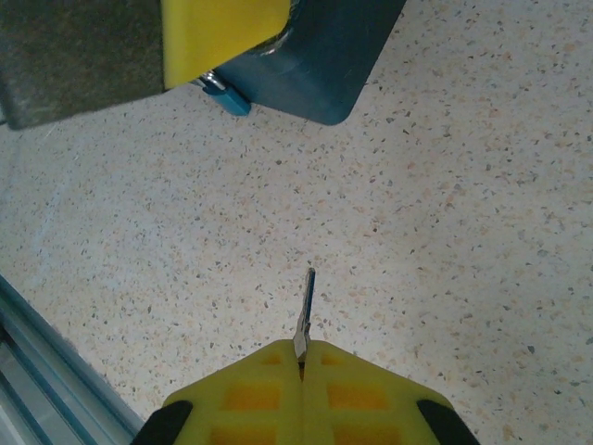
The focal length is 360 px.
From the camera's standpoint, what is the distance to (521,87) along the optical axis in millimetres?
169

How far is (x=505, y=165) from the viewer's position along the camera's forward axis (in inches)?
6.52

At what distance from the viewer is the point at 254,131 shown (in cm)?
24.2

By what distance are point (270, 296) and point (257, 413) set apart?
0.15 meters

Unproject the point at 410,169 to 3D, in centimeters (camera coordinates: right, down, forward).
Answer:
(5.8, -2.9, 18.6)

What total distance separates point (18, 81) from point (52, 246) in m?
0.32

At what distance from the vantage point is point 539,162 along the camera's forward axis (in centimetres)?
15.9

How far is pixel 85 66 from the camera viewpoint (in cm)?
7.0

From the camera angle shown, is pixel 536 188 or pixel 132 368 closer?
pixel 536 188

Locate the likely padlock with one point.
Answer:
[224, 95]

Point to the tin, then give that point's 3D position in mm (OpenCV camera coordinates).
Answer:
(315, 65), at (8, -74, 167)

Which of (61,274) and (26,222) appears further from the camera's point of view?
(26,222)

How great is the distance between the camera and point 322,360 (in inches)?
3.17

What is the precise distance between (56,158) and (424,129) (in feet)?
1.17

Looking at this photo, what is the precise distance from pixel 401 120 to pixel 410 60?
0.04 m

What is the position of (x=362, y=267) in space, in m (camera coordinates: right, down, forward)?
(0.033, 0.021, 0.188)

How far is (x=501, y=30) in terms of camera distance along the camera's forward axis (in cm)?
17.9

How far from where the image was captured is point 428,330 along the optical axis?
6.56 inches

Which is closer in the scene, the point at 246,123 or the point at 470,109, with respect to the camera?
the point at 470,109
